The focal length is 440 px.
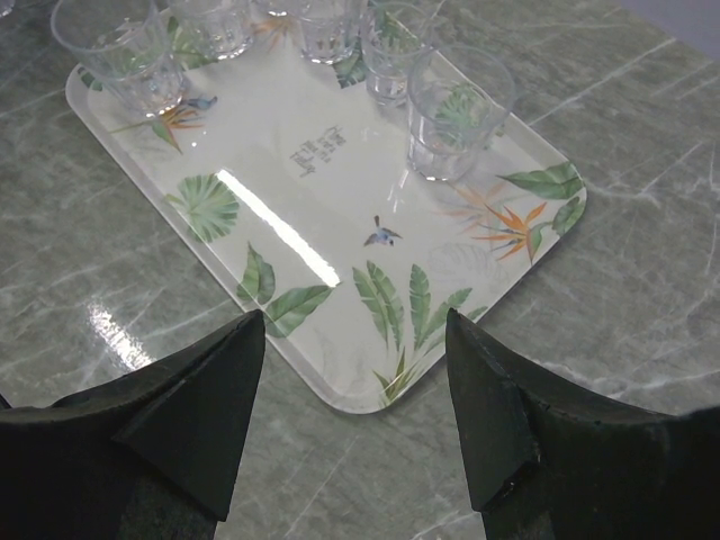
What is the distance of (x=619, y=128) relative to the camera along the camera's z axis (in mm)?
442

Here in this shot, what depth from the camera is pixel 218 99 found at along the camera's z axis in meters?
0.437

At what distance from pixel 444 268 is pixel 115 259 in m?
0.290

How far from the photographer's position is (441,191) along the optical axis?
1.337 ft

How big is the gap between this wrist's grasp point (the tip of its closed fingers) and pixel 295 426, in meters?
0.229

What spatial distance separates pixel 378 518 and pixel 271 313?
17.7cm

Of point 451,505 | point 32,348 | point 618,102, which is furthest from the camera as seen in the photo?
point 618,102

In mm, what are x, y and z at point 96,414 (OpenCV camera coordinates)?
(-40, 21, 64)

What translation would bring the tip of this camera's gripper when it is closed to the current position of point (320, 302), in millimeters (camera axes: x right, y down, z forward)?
(-35, 10, 223)

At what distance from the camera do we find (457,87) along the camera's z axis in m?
0.431

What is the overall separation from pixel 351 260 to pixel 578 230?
211 millimetres

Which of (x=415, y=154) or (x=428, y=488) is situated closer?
(x=428, y=488)

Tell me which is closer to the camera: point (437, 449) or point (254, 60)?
point (437, 449)

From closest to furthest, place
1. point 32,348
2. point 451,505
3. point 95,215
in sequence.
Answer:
point 451,505, point 32,348, point 95,215

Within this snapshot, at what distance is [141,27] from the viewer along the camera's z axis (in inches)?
14.69

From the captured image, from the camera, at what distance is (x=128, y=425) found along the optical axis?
0.220 ft

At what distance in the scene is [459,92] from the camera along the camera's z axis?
0.427 m

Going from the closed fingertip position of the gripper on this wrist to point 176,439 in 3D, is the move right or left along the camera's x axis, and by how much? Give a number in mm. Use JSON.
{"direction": "left", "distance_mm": 31}

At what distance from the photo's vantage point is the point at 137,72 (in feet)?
1.282

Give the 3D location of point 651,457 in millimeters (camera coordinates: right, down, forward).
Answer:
(29, 19, 44)

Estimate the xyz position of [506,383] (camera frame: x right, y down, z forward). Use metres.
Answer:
(0.027, 0.022, 0.085)

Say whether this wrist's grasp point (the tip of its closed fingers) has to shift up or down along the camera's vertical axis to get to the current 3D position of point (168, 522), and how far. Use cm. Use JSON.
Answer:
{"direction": "down", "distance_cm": 2.9}

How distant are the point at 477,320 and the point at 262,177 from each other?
0.754 feet

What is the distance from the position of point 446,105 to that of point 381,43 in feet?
0.355

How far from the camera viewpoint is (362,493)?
13.02 inches

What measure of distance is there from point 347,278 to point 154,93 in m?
0.256

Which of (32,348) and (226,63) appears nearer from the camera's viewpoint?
(32,348)
